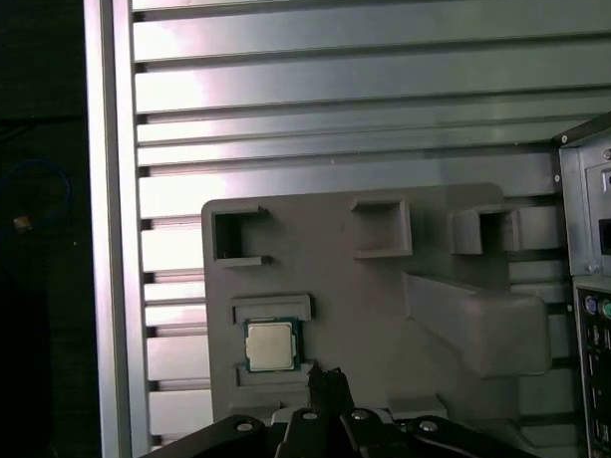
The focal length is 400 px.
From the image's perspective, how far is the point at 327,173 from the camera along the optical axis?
0.292 meters

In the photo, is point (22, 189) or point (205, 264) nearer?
point (205, 264)

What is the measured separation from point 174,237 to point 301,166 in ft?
0.354

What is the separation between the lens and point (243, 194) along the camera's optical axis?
11.51 inches

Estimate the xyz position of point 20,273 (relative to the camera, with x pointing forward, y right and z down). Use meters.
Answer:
(1.162, -0.850, 0.132)

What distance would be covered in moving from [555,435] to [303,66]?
0.329 m

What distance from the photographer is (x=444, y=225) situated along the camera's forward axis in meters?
0.283

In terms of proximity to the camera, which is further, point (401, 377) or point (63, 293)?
point (63, 293)

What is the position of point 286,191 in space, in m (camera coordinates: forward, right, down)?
(0.292, -0.014, -0.028)

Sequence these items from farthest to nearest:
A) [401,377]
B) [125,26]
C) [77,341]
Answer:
1. [77,341]
2. [125,26]
3. [401,377]

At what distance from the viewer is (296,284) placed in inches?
11.14

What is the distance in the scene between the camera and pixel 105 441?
0.287 meters

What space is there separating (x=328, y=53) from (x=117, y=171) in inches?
7.24

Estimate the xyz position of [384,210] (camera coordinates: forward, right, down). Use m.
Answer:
(0.283, 0.056, -0.013)

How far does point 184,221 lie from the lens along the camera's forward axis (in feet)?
0.970

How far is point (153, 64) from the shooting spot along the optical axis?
30.1 cm

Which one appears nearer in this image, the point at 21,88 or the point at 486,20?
the point at 486,20

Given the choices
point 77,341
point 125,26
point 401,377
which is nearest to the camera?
point 401,377

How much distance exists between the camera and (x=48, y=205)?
117.0 centimetres

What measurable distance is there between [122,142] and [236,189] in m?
0.095

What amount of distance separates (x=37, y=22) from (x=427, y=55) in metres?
1.366

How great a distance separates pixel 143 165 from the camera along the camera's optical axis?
297mm

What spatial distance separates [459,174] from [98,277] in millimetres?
279
